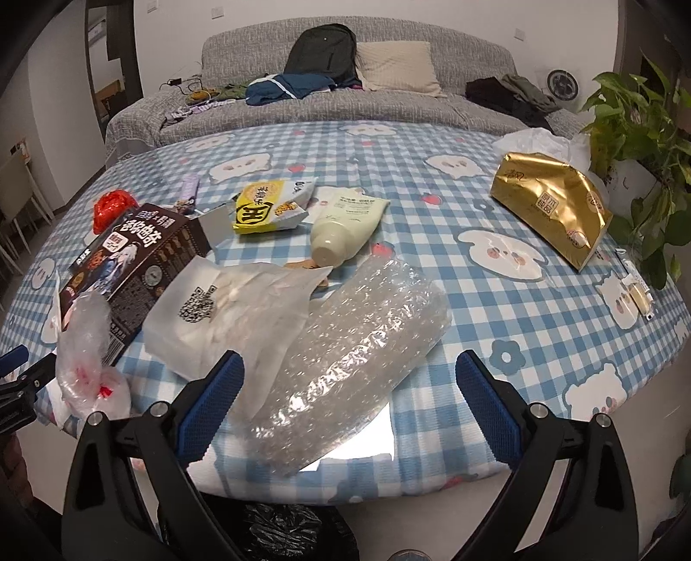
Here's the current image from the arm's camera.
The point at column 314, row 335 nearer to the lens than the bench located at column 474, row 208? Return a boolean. True
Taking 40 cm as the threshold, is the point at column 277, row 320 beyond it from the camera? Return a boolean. False
